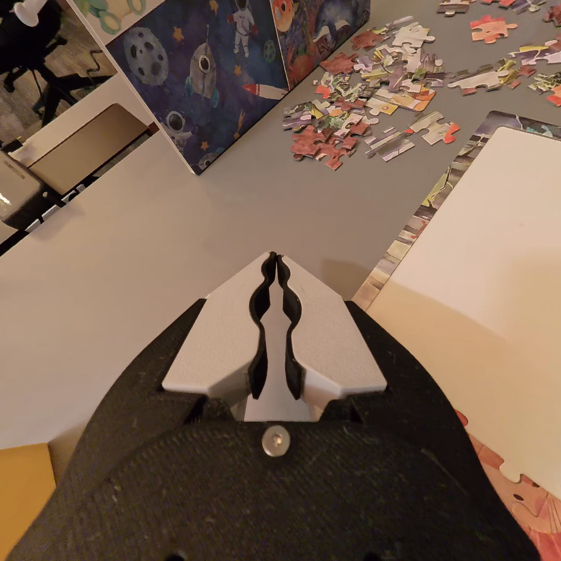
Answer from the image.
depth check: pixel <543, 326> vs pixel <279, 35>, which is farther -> pixel <279, 35>
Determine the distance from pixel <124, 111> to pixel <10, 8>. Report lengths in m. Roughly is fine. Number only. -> 1.78
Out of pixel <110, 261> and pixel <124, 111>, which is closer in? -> pixel <110, 261>
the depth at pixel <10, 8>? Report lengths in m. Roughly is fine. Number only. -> 1.16
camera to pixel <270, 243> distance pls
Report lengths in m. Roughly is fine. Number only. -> 0.21
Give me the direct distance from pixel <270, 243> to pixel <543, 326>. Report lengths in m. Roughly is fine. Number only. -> 0.20
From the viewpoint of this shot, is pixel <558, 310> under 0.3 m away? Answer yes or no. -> Yes
